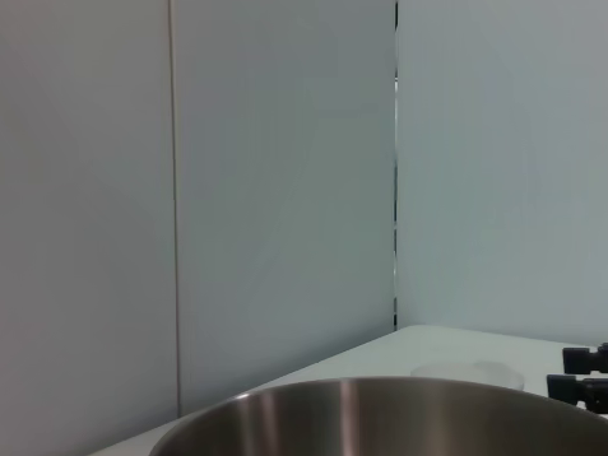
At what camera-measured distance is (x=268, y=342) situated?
0.757m

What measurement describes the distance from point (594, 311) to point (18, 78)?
0.630 m

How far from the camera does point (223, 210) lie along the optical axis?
27.23 inches

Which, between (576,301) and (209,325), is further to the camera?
(576,301)

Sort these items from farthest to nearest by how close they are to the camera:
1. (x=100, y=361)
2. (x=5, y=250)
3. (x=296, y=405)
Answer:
(x=100, y=361), (x=5, y=250), (x=296, y=405)

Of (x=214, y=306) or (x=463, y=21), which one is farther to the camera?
(x=463, y=21)

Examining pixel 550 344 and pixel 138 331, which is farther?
pixel 550 344

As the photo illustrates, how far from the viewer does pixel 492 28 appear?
0.865m

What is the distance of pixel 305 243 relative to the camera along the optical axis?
2.622ft

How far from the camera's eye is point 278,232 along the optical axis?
76.0cm

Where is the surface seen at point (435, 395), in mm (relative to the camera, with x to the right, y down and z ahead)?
(72, 92, 427)

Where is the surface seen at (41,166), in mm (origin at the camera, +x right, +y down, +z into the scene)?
(-179, -42, 533)

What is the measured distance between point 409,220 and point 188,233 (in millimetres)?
375

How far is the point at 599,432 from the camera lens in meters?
0.372

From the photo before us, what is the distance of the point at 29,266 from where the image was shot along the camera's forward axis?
0.530 m

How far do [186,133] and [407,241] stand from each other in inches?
15.56

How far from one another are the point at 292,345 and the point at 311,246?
10.5 cm

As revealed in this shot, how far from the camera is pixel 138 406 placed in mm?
620

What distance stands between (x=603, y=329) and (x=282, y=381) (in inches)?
14.23

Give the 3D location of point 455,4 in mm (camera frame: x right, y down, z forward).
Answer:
(172, -255, 885)

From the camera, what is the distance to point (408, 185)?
946mm

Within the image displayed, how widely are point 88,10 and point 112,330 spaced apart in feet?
0.775

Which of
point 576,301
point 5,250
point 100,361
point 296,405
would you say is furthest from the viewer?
point 576,301
